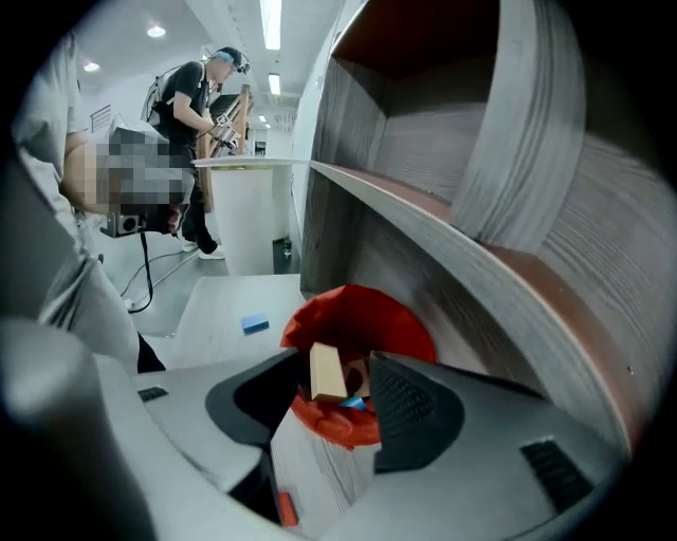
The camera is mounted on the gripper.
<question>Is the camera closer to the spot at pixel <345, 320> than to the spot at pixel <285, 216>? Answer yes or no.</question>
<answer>Yes</answer>
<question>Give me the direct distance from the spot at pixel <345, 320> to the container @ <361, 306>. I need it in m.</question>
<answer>0.032</answer>
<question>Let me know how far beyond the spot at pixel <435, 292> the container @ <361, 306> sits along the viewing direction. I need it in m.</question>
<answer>0.043</answer>
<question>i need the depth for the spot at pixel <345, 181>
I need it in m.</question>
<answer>0.112</answer>
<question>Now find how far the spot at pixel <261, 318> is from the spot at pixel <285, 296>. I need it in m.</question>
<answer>0.101</answer>
